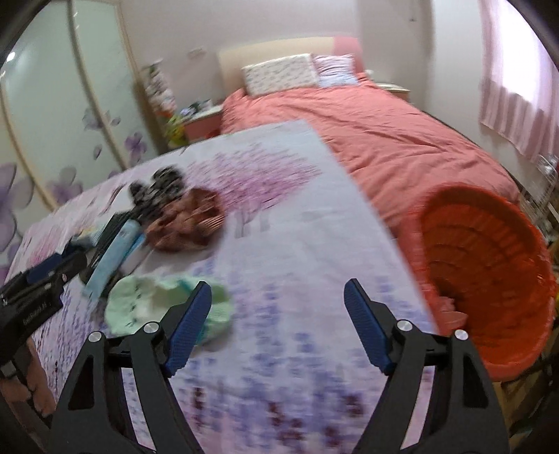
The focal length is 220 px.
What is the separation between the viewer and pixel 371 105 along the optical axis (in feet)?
3.981

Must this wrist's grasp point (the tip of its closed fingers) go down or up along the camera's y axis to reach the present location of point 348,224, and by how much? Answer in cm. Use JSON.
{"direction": "up", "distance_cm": 4.1}

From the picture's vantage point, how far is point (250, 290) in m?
0.174

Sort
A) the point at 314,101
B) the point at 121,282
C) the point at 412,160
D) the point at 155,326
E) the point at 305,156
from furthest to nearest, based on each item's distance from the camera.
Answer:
the point at 314,101 → the point at 412,160 → the point at 305,156 → the point at 121,282 → the point at 155,326

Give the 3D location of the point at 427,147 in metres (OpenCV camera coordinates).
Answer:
(0.675, -0.368, 0.764)

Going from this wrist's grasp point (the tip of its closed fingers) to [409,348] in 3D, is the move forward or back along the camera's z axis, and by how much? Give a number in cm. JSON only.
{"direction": "back", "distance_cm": 7.3}

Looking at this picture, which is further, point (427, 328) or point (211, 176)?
point (211, 176)

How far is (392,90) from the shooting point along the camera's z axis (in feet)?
5.474

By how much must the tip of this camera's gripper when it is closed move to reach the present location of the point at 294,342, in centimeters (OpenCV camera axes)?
(1.0, 4.5, 1.0)

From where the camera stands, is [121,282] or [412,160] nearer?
[121,282]

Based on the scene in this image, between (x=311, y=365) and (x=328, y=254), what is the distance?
95mm

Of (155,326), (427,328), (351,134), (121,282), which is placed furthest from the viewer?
(351,134)

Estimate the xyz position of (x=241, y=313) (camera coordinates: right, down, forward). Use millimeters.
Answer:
(-30, 68, 161)

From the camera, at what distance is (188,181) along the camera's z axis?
12.46 inches

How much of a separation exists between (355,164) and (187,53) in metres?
2.016

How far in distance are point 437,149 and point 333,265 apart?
3.179 ft

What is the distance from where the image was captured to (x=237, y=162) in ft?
1.074

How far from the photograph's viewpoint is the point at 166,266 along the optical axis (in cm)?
20.5

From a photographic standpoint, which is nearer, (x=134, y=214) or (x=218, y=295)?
(x=218, y=295)

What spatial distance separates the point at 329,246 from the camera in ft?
0.629

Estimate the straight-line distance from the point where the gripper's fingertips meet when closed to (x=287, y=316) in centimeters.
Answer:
3.9

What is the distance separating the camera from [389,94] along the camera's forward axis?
1383 mm

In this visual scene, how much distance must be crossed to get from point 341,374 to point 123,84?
2.314 meters

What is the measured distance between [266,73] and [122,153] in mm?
1415

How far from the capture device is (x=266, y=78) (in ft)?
5.189

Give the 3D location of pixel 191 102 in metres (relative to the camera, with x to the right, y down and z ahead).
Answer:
(-0.906, -1.303, 1.821)

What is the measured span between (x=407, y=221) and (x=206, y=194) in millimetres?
232
